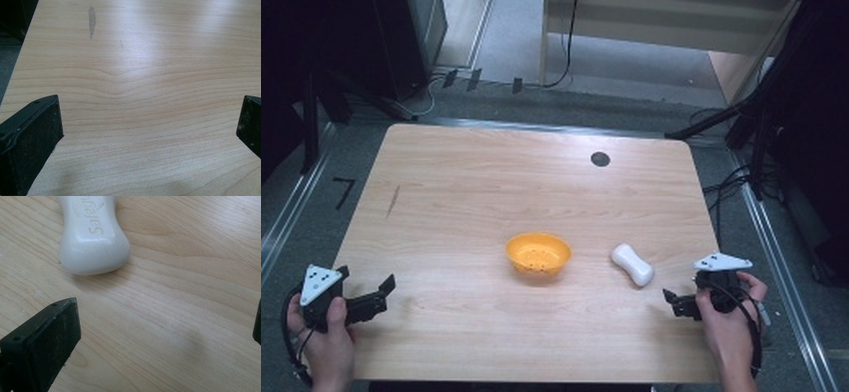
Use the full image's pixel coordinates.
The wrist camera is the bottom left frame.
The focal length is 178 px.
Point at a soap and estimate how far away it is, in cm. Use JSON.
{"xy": [91, 234], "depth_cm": 12.2}
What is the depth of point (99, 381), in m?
0.120
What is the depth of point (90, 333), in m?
0.130
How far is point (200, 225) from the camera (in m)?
0.169
